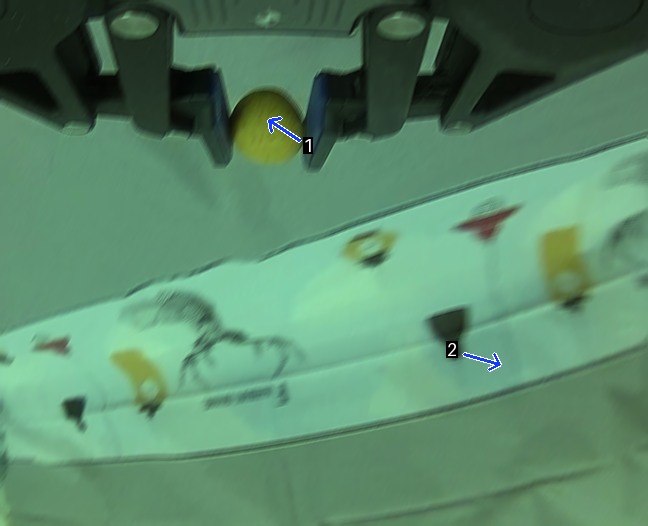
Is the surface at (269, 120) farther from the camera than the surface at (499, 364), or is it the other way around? the surface at (499, 364)
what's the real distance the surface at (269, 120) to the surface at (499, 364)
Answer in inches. about 20.2 inches
